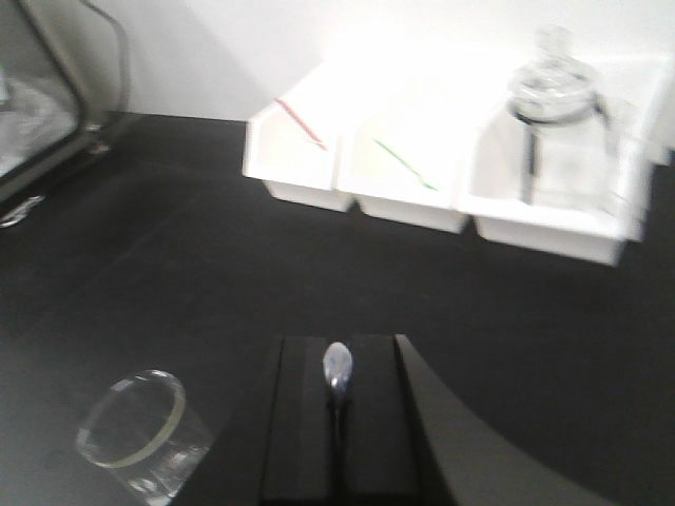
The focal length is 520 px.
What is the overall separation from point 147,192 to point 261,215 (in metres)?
0.28

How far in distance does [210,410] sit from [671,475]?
37.4 centimetres

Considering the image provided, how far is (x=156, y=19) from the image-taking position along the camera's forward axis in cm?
100.6

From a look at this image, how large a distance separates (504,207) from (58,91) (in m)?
0.93

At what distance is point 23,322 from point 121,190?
32.2 centimetres

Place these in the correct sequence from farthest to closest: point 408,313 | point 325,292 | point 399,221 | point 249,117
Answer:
1. point 249,117
2. point 399,221
3. point 325,292
4. point 408,313

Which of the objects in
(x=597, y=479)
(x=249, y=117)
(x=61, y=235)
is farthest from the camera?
(x=249, y=117)

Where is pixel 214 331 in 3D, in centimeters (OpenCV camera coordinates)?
(-13.9, 10.5, 58.3)

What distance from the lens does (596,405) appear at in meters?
0.40

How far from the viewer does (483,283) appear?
0.53 metres

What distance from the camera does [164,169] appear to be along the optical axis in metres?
0.98

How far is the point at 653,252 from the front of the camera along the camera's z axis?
0.50m

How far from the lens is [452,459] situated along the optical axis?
72mm

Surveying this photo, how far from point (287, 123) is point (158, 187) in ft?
1.00

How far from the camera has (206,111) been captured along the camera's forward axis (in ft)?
3.65

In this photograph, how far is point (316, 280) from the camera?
604 mm

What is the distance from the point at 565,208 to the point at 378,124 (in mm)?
267

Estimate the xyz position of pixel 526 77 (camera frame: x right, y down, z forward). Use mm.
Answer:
(183, -157, 510)

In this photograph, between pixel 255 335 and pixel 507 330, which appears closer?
pixel 507 330

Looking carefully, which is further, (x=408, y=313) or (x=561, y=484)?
(x=408, y=313)

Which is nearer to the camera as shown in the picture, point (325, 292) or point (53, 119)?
point (325, 292)

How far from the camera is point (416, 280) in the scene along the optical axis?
1.833 ft

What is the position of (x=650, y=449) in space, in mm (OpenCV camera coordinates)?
(216, 147, 364)
